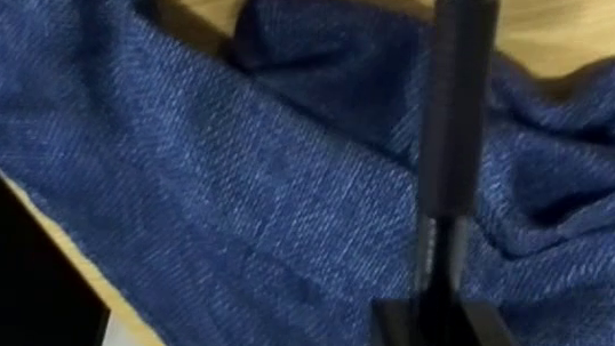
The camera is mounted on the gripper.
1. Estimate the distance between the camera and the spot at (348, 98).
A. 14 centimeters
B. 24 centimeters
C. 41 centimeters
C. 41 centimeters
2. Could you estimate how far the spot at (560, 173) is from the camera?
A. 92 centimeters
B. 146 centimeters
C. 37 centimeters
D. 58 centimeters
C. 37 centimeters
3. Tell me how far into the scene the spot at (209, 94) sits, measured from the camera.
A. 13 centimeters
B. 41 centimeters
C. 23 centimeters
B. 41 centimeters
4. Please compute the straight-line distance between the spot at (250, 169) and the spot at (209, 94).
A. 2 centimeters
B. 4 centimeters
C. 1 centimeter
B. 4 centimeters
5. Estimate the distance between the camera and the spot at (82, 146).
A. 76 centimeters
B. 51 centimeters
B. 51 centimeters
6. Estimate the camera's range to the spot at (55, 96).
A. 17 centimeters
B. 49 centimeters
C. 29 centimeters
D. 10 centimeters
B. 49 centimeters
